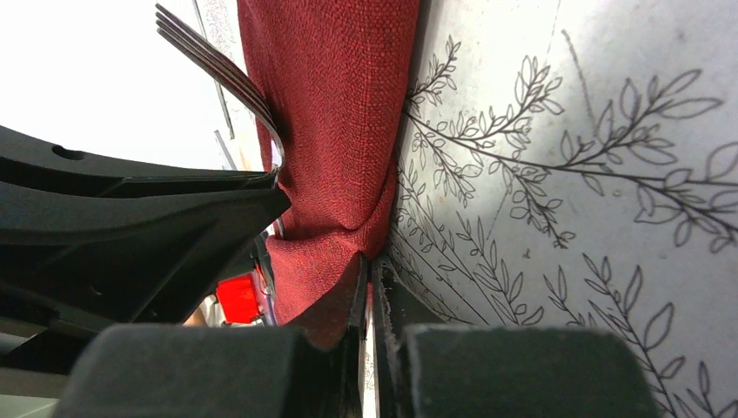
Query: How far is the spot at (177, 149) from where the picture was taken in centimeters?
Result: roughly 70.8 centimetres
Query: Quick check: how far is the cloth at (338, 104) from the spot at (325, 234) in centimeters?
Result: roughly 6.8 centimetres
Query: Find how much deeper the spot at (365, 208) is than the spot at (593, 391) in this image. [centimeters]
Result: roughly 9.6 centimetres
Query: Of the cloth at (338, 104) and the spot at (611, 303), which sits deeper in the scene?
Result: the cloth at (338, 104)
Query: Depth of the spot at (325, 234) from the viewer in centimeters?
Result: roughly 16.2 centimetres
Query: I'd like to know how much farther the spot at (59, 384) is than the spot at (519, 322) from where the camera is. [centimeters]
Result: roughly 3.0 centimetres
